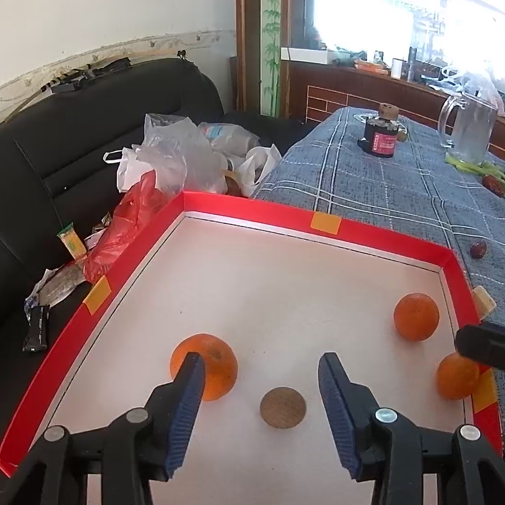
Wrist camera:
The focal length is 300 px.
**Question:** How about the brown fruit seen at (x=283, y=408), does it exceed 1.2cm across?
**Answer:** Yes.

